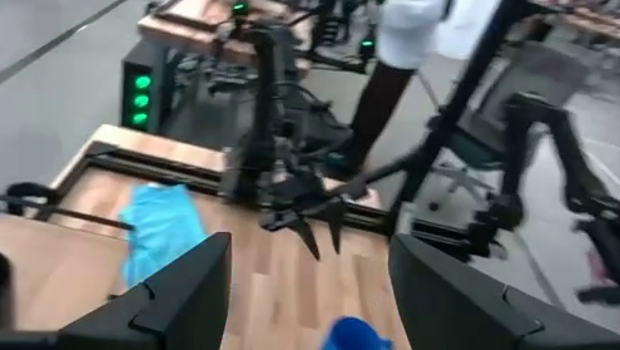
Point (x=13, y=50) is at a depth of 3.05 m.
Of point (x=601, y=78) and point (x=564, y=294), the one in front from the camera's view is point (x=564, y=294).
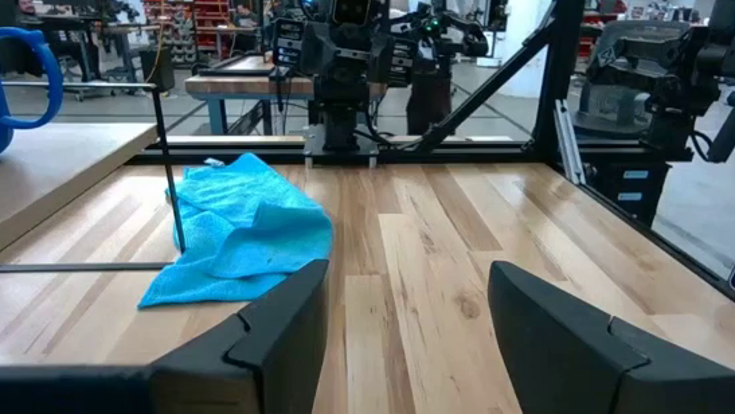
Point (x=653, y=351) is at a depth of 0.06 m.
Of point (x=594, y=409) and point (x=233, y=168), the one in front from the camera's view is point (x=594, y=409).
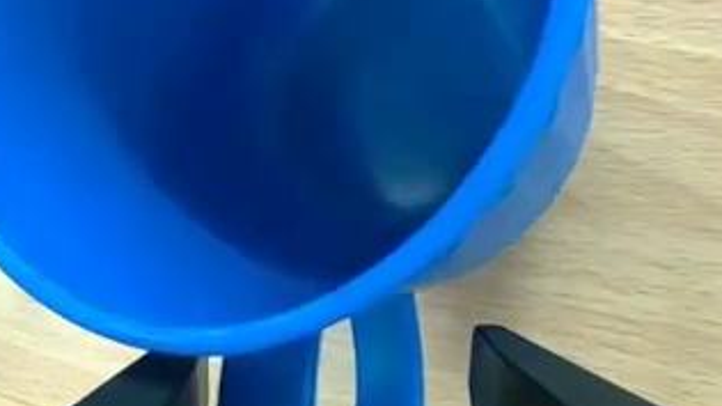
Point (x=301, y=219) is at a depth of 0.14 m.
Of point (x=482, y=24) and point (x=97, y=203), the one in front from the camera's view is point (x=97, y=203).
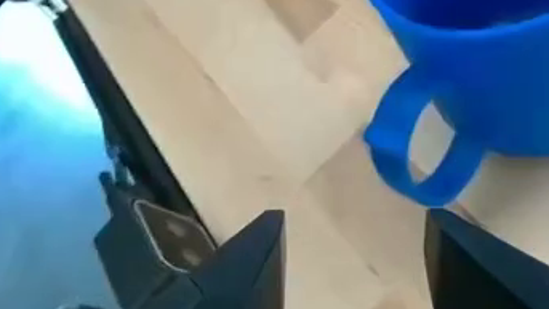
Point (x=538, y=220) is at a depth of 0.18 m.
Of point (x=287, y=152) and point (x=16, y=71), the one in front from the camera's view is point (x=287, y=152).
